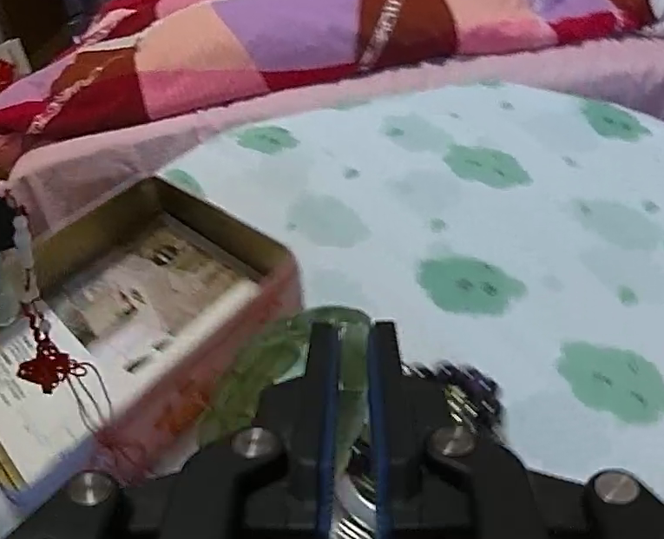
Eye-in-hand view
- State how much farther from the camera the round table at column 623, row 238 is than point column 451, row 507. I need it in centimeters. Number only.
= 23.8
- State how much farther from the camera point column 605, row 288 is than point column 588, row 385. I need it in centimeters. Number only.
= 4.1
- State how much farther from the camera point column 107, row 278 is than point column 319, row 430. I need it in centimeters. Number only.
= 25.9
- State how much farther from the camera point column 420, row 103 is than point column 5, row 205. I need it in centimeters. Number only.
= 30.4
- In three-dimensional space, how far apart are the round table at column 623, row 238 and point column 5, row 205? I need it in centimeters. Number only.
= 34.1
